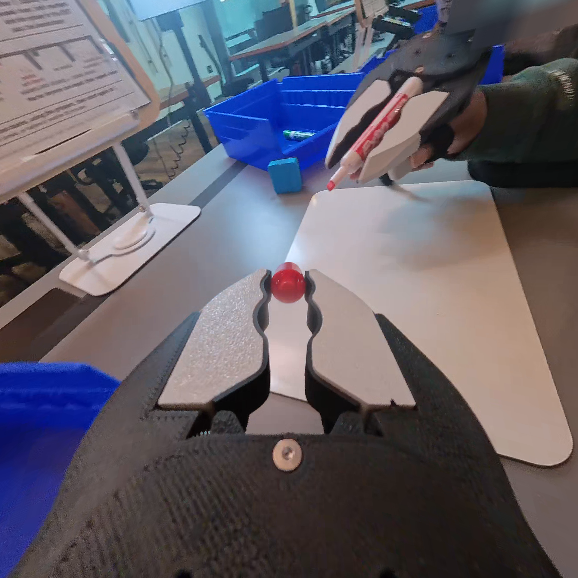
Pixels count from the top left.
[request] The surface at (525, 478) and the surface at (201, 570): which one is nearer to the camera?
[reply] The surface at (201, 570).
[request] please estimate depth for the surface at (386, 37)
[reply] 1140 mm.
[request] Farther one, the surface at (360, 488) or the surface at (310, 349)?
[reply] The surface at (310, 349).
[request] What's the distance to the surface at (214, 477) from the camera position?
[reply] 46 mm.
